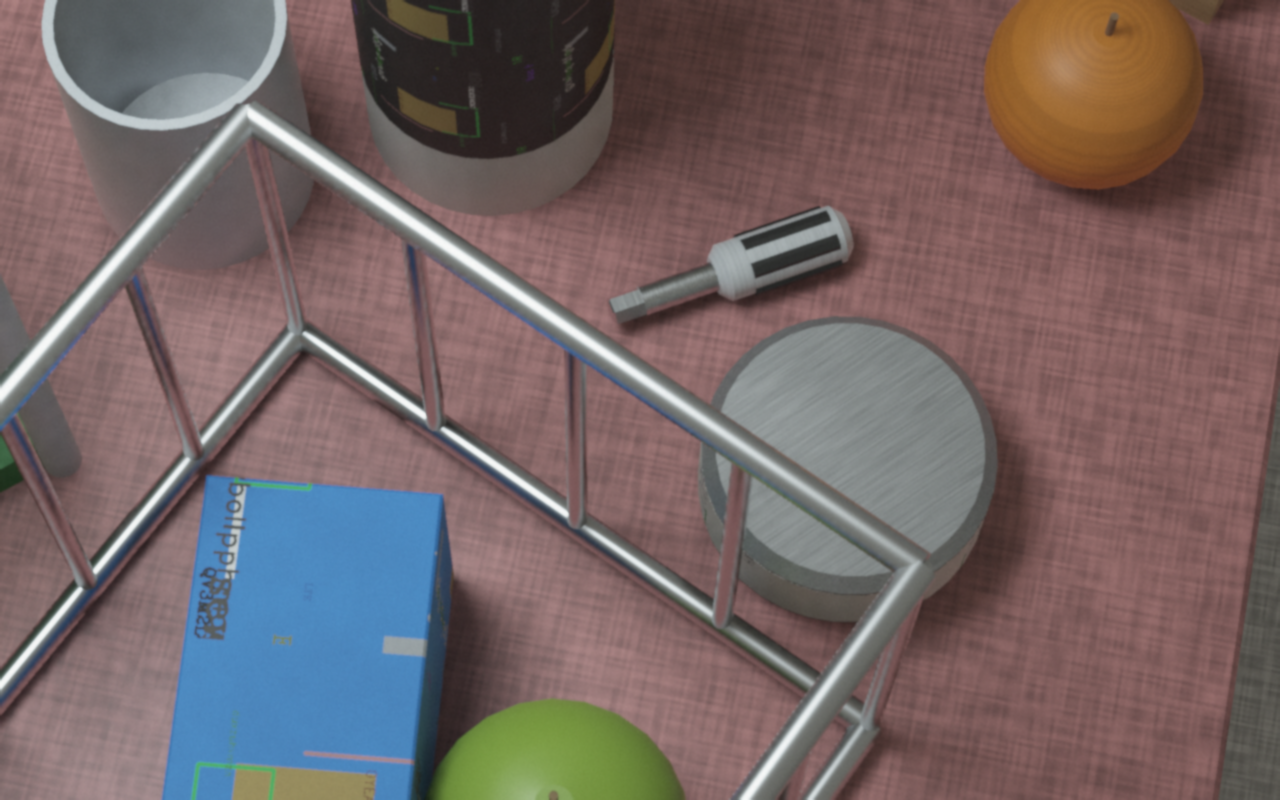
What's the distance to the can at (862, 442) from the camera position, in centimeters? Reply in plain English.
That's 86.6 centimeters.

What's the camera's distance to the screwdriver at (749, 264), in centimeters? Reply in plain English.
Roughly 90.5 centimeters from the viewpoint.

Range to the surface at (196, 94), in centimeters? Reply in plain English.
The surface at (196, 94) sits about 93.8 centimeters away.

